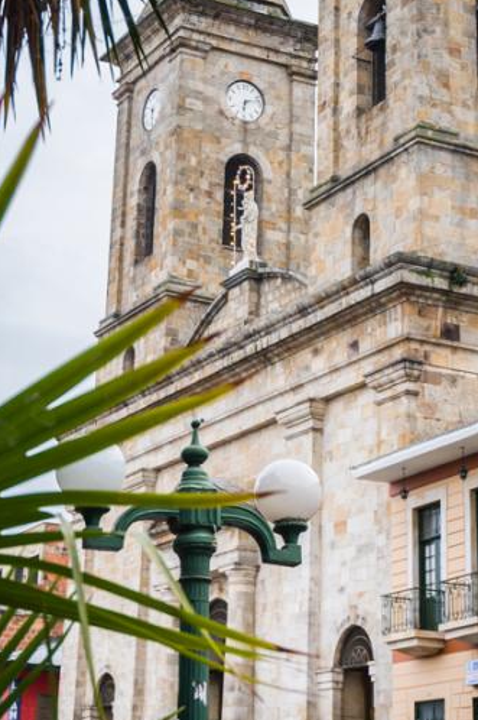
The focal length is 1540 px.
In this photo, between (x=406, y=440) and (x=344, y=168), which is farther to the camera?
(x=344, y=168)

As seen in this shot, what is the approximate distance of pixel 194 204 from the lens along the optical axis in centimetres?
3916

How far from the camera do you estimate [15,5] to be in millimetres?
5184

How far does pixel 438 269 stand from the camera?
26.9 meters

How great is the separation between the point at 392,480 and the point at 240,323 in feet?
30.9

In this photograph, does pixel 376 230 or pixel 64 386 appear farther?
pixel 376 230

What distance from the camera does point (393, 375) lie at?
2642 cm

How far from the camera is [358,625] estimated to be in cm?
2661

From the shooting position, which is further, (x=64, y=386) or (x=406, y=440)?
(x=406, y=440)

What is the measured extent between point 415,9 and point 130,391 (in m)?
28.4

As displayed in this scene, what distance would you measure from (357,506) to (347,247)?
18.0 feet

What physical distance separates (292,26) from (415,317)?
17.3m

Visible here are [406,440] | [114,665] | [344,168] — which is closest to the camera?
[406,440]

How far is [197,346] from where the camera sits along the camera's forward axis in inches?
82.2

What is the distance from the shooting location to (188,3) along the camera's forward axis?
39813 mm

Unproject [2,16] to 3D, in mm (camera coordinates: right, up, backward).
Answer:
(-827, 1197, -5331)

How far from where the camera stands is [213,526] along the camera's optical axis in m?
6.34

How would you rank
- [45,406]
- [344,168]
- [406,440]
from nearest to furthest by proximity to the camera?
1. [45,406]
2. [406,440]
3. [344,168]

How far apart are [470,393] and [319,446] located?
3.44m

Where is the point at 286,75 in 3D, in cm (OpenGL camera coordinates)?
(129, 769, -4163)

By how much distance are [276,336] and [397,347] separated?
4.17 meters

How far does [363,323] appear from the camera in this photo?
91.2 ft

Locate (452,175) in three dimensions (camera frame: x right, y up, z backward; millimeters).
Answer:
(3938, 3395, -28464)
